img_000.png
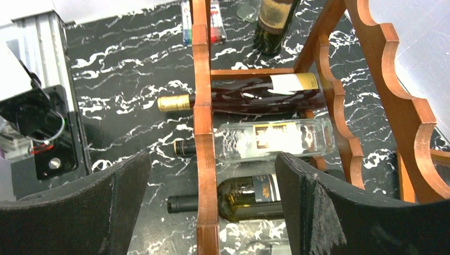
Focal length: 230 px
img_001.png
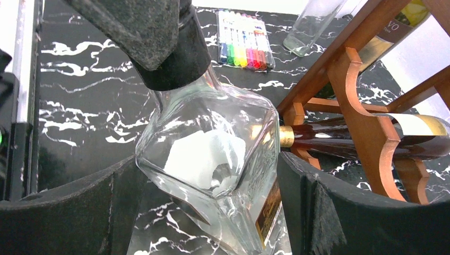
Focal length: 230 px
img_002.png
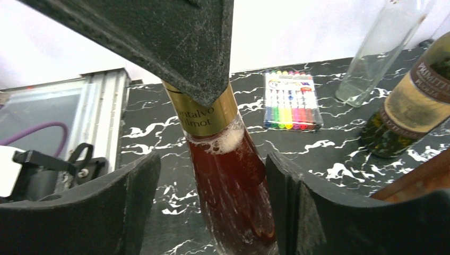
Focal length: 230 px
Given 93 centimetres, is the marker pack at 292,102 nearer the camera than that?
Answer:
Yes
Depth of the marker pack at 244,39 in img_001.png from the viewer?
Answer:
Roughly 43.5 centimetres
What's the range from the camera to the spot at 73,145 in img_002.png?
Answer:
Roughly 41.7 centimetres
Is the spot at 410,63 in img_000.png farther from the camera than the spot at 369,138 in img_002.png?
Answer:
Yes
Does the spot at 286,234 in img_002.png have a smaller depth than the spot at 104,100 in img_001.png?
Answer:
Yes
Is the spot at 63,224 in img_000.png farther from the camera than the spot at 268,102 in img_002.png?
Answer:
No
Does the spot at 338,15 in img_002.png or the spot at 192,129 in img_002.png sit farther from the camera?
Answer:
The spot at 338,15 in img_002.png
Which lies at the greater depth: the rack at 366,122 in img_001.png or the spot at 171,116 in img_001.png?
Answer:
The rack at 366,122 in img_001.png
